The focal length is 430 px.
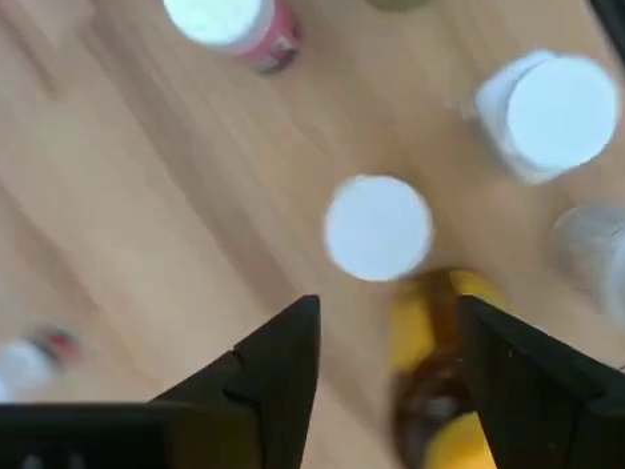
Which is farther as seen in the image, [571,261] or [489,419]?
[571,261]

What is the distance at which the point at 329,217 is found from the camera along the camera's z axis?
0.182m

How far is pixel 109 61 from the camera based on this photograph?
12.00 inches

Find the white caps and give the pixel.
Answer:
(377, 228)

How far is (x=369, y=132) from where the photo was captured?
0.237 metres

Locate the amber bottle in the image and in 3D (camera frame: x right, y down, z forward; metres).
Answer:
[436, 375], at (0.044, 0.050, 0.149)

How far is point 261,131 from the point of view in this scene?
0.818 feet

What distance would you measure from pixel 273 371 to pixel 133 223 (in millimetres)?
287

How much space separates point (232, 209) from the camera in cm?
30.9

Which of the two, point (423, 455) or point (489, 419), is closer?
point (489, 419)

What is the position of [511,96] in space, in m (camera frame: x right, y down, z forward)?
(0.072, -0.050, 0.149)

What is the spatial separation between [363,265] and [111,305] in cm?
23.9

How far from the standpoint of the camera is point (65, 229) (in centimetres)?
33.5

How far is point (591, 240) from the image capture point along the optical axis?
18.2 centimetres

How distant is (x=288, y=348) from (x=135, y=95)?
0.283m

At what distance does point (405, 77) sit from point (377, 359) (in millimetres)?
195

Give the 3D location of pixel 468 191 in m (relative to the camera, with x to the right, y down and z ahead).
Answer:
(0.087, -0.024, 0.233)

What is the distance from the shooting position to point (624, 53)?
21.9cm

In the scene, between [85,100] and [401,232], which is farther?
[85,100]
